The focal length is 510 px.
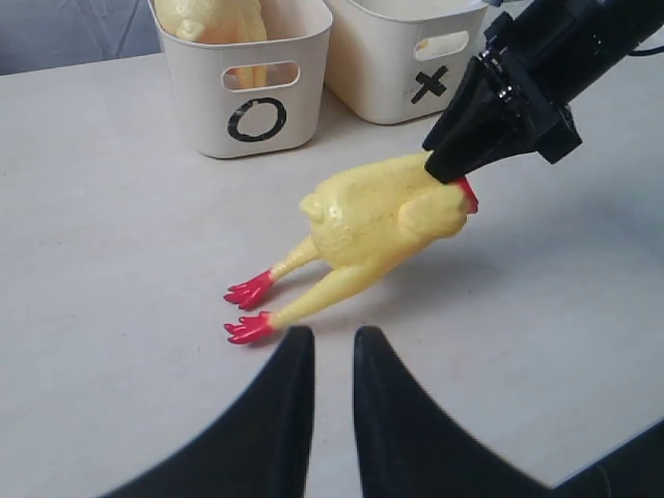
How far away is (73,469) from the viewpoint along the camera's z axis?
1.142ft

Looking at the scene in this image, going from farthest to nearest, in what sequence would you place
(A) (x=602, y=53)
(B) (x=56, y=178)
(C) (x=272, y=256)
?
(B) (x=56, y=178) → (C) (x=272, y=256) → (A) (x=602, y=53)

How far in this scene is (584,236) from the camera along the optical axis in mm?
551

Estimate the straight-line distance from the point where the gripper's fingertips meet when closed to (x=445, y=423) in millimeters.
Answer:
44

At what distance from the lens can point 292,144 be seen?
60.3 centimetres

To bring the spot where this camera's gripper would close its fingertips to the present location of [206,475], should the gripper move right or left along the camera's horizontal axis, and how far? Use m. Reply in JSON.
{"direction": "left", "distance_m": 0.017}

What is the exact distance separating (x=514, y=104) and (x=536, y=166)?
1.129 ft

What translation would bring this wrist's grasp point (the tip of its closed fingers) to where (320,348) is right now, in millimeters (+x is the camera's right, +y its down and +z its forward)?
(-11, 71, 308)

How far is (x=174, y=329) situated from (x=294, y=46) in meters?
0.289

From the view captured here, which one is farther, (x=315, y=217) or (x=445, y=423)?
(x=315, y=217)

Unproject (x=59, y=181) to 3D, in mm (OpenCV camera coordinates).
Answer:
(-286, -47, 543)

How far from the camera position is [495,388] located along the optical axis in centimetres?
41.5

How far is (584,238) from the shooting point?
0.548m

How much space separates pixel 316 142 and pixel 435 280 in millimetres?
239

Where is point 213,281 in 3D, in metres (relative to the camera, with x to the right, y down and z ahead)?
(-0.108, 0.051, 0.466)

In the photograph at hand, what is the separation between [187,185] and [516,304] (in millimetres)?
357

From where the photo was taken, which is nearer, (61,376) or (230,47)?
(61,376)

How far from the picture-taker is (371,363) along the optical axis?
9.6 centimetres

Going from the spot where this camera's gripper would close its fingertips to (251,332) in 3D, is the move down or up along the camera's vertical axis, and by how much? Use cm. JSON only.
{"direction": "down", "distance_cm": 5.3}

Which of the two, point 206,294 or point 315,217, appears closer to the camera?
point 315,217

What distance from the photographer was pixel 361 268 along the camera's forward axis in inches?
14.65

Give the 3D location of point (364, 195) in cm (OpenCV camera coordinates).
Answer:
(2.4, -2.1, 36.2)

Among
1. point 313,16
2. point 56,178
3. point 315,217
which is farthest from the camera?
point 313,16

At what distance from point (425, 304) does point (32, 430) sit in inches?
12.71

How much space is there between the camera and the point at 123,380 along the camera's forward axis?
394mm

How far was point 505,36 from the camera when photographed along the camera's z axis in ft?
1.061

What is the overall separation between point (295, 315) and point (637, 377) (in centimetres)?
29.4
